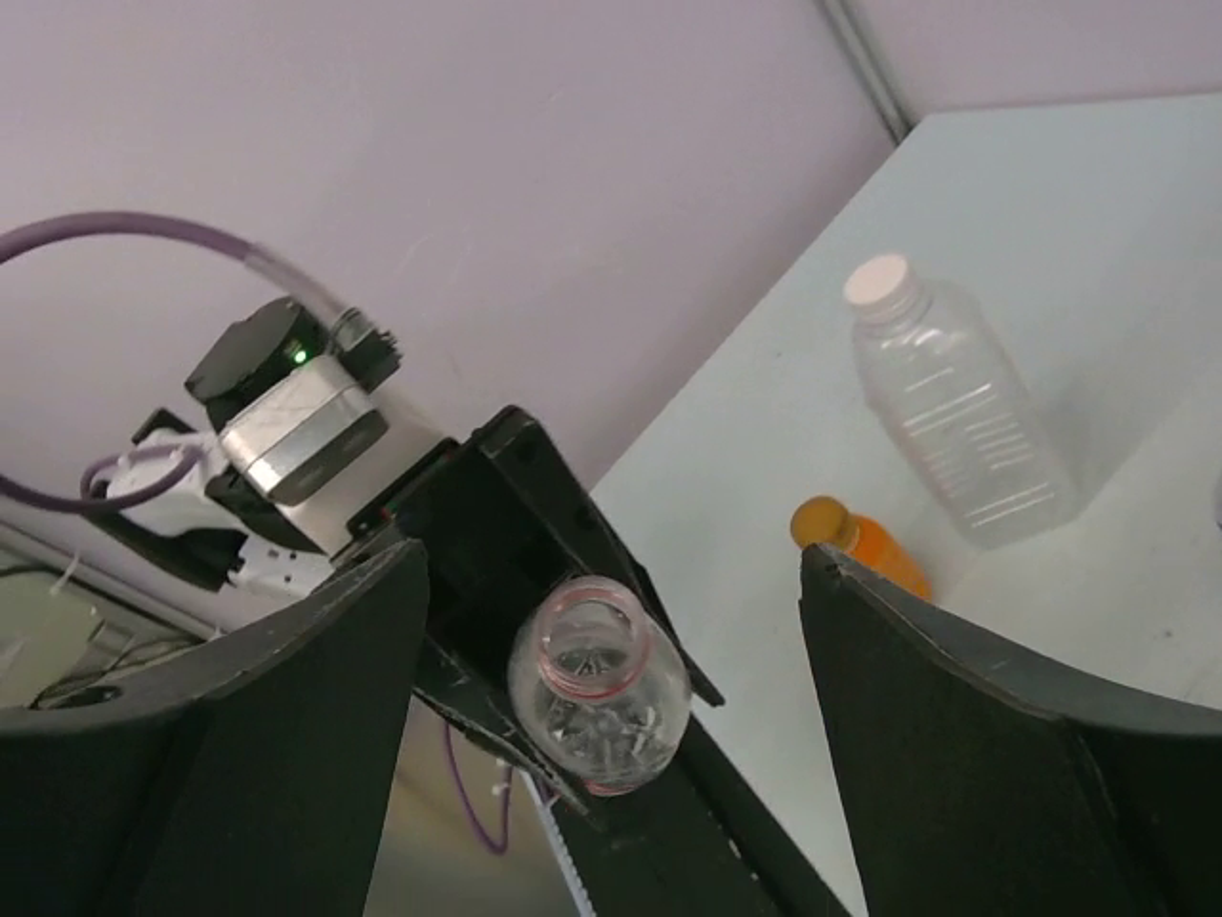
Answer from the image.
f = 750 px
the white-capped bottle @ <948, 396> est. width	0.078 m
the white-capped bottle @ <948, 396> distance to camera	0.430 m
